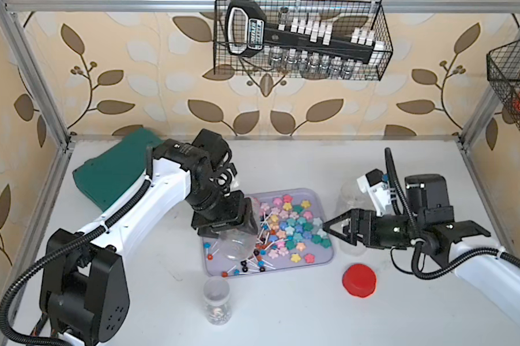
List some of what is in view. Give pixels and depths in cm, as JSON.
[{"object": "open clear jar of candies", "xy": [217, 292], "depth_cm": 84.6}, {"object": "black socket set holder", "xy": [310, 45], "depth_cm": 84.6}]
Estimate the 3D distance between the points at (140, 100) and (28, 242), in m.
0.468
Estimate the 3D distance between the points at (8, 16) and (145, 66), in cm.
31.7
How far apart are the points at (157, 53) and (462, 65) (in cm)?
76.7
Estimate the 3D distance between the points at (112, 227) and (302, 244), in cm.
56.9
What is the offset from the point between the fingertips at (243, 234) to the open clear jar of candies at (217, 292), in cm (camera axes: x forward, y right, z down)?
-0.6, -5.3, 11.5
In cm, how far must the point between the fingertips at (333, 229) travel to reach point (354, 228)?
9.7
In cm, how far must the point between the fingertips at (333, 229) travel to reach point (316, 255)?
14.8
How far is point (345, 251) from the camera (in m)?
0.995
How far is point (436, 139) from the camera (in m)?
1.252
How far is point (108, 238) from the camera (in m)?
0.511
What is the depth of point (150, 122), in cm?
122.3
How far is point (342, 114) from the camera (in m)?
1.189
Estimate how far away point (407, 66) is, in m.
1.081
